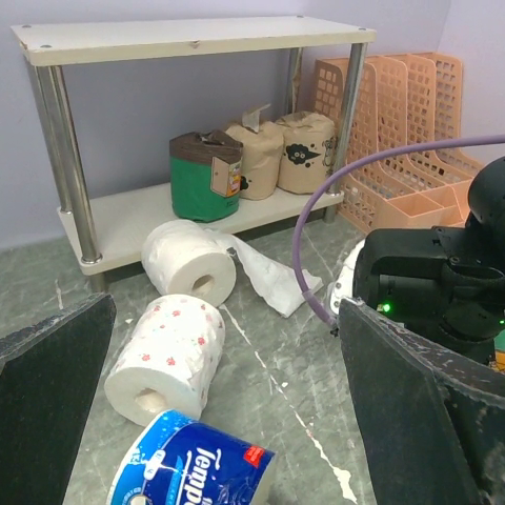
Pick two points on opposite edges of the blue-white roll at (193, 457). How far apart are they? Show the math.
Real span ≈ 12.5 cm
Edges: (125, 457), (275, 457)
Span in pixels = 275 - 125 = 150 px
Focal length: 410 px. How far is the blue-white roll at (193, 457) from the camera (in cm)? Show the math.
Depth = focal length · real span / span in pixels = 410 · 12.5 / 150 = 34.2 cm
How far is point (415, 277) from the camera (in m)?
0.29
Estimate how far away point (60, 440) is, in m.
0.11
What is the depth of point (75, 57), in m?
0.45
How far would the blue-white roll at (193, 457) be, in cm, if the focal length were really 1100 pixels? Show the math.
Depth = focal length · real span / span in pixels = 1100 · 12.5 / 150 = 91.7 cm
